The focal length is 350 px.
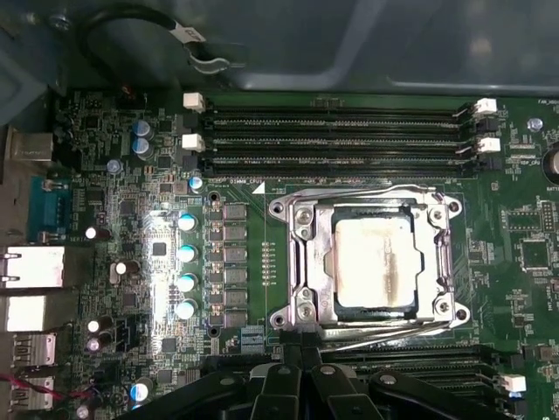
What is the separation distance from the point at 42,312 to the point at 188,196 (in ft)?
0.261

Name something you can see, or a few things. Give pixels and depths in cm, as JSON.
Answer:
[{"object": "cpu", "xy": [376, 263], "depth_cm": 17.1}, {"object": "motherboard", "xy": [157, 254], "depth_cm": 17.2}]

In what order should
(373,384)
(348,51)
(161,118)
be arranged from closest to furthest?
1. (373,384)
2. (348,51)
3. (161,118)

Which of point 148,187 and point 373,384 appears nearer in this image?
point 373,384

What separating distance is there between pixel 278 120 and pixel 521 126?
13.9cm

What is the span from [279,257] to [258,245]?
1.2 cm

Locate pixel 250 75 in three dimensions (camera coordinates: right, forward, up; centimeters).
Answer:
(-1.5, 17.8, 7.1)

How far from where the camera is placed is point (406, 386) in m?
0.102

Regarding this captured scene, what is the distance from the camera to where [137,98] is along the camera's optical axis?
181 millimetres

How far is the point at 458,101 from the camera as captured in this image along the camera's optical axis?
192mm

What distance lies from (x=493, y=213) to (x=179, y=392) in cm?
17.9

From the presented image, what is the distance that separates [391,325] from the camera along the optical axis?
0.567 ft

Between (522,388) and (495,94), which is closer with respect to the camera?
(522,388)

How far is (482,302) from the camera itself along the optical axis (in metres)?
0.182

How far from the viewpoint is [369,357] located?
0.171m

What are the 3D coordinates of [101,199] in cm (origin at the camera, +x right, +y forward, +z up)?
(-9.0, 17.4, 0.8)

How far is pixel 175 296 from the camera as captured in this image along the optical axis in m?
0.170

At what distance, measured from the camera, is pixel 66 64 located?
0.143 m
